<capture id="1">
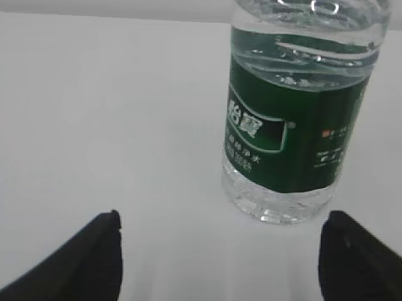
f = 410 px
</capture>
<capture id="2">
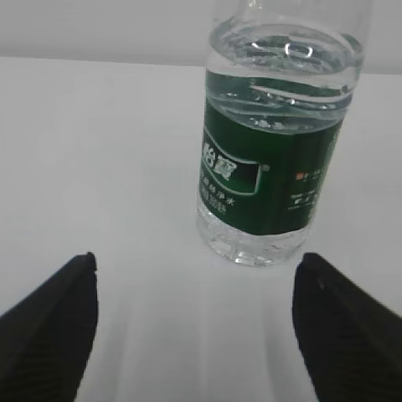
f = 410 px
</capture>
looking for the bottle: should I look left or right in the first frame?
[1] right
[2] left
1
